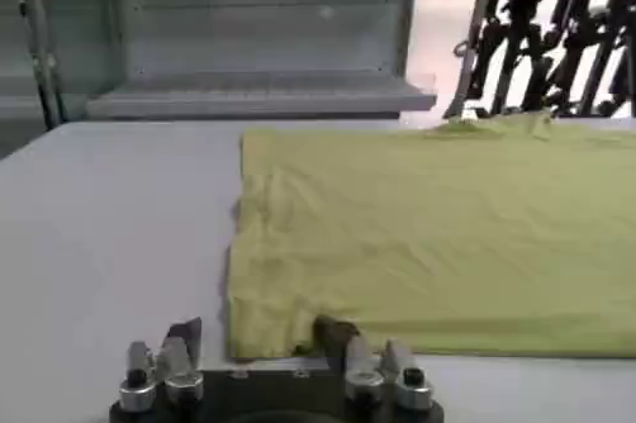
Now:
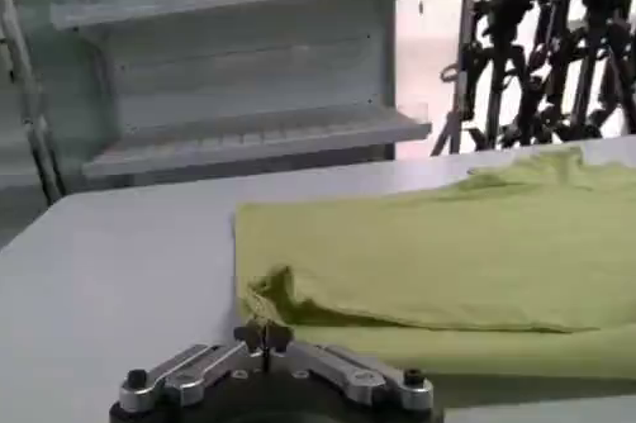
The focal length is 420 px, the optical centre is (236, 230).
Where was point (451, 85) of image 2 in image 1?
[460, 61]
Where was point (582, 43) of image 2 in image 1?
[601, 29]
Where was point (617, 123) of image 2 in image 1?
[623, 116]
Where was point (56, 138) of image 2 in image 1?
[62, 75]
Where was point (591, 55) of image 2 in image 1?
[607, 42]
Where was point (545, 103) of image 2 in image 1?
[554, 88]
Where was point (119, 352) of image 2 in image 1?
[106, 247]
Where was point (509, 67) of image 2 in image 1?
[524, 46]
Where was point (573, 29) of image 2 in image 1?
[594, 14]
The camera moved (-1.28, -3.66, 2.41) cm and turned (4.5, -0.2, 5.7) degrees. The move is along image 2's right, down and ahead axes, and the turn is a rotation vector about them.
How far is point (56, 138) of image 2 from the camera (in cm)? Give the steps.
Same point in image 1: (62, 75)
Lens distortion: small
Corrected for the turn = (62, 75) rotated by (-4.5, 0.2, -5.7) degrees = (55, 129)
Shift in y = 129 - 138 = -9 px, too small to triangulate
Depth by eye ≈ 99.5 cm
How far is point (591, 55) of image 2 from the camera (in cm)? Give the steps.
Same point in image 1: (607, 42)
Lens distortion: small
Corrected for the turn = (607, 42) rotated by (-4.5, 0.2, -5.7) degrees = (579, 45)
Shift in x = 579 - 591 = -12 px
Pixels from centre = 579 - 236 = 343 px
Depth = (focal length · move right - pixels from centre · move ahead) / shift = (420 · (-1.28) - 343 · 2.41) / (-12) = (-537.6 - 826.63) / (-12) = -1364.23 / (-12) = 113.7 cm
